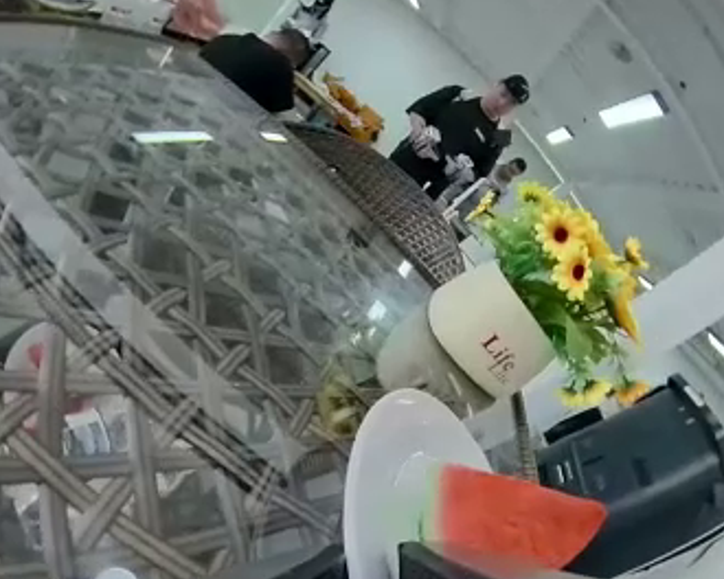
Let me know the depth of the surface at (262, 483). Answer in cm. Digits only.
10.3
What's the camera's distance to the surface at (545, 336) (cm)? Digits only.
24.9
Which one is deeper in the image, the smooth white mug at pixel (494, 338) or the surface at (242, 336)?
smooth white mug at pixel (494, 338)
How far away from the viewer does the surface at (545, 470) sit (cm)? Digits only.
104.5
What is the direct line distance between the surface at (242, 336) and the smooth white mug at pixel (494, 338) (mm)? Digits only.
196
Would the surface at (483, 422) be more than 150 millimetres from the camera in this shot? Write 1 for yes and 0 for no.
1
